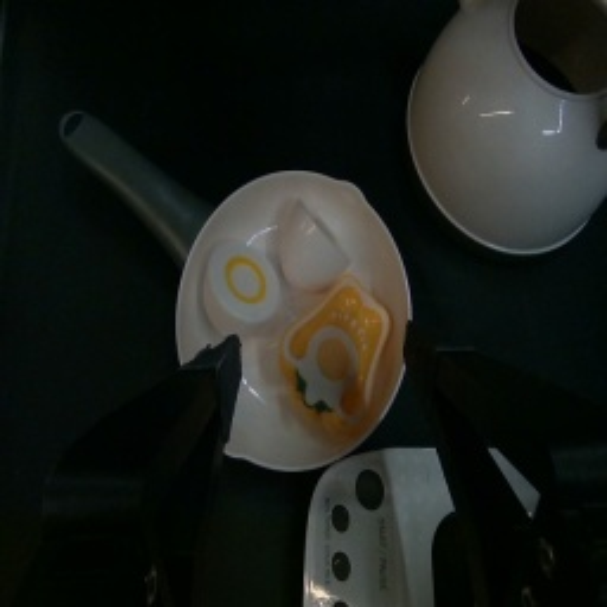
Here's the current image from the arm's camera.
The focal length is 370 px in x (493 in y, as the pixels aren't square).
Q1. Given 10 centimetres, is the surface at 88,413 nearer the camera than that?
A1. No

